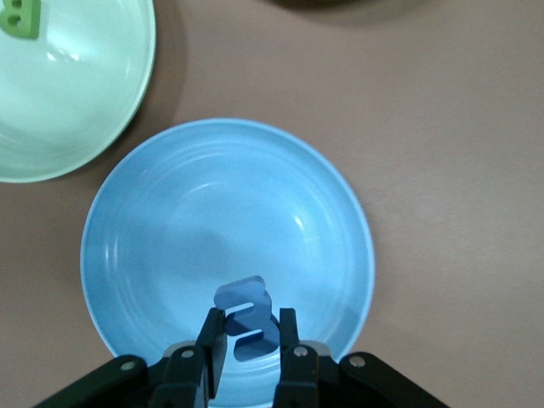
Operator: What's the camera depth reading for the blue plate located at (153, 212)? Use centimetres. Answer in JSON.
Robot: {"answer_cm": 24.2}
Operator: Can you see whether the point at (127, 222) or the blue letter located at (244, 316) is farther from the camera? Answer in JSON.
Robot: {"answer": "point at (127, 222)"}
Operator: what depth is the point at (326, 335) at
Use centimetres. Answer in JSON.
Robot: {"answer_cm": 23.1}
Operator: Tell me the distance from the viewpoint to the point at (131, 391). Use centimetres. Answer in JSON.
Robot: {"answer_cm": 10.3}
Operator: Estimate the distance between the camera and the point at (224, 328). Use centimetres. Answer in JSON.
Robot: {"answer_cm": 14.7}
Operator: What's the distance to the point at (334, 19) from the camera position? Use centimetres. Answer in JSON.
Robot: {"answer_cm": 23.6}
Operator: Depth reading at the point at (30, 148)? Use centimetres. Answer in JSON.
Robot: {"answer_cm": 25.0}
